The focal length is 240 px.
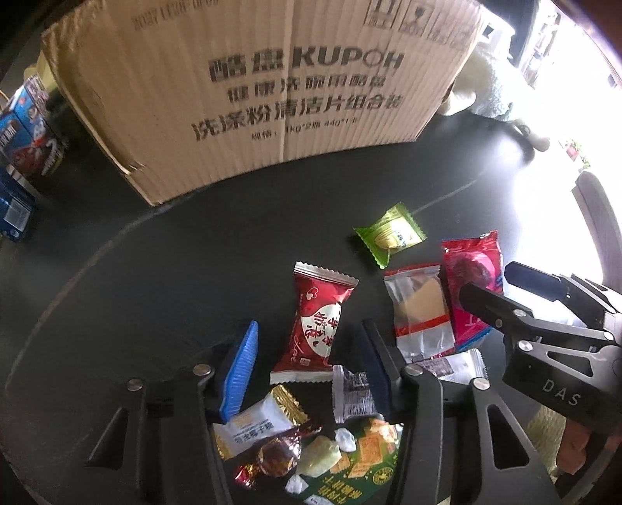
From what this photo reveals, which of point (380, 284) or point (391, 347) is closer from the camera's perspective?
point (391, 347)

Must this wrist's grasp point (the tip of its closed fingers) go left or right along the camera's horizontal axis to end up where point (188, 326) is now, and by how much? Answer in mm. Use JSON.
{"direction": "left", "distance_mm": 71}

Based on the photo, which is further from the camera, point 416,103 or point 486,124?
point 486,124

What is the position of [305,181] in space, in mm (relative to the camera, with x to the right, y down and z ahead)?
(-2, -58, 160)

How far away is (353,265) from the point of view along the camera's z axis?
0.478 feet

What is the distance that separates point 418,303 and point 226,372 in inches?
4.47

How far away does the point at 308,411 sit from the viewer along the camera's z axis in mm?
117

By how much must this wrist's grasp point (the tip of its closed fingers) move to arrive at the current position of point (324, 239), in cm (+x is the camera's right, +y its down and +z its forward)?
(1.1, -5.0, 1.8)

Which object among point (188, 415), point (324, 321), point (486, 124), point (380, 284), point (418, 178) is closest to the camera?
point (188, 415)

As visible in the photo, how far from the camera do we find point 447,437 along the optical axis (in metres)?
0.053

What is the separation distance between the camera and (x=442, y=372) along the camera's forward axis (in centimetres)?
11.5

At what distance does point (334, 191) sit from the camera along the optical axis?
16.0 cm

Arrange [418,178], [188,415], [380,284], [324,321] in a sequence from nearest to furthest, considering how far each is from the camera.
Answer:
[188,415]
[324,321]
[380,284]
[418,178]

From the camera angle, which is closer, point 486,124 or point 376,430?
point 376,430

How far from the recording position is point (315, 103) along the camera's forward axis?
0.375 ft

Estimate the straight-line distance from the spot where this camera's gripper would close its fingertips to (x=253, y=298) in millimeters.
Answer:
35

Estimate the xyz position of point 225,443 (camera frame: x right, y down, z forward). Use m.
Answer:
(-0.046, 0.101, 0.100)

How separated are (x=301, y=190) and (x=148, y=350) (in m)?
0.147

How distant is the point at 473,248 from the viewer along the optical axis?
128mm

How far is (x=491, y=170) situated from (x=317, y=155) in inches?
7.95

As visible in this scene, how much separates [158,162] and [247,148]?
56 millimetres

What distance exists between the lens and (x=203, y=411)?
2.19 inches

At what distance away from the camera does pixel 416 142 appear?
7.34 inches

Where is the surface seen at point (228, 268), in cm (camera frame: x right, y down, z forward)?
(-4.8, 0.3, 13.8)

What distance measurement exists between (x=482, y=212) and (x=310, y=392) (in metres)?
0.204

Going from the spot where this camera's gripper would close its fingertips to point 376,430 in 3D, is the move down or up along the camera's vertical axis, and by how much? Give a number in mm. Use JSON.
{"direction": "down", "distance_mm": 60}

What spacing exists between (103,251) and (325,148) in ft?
0.612
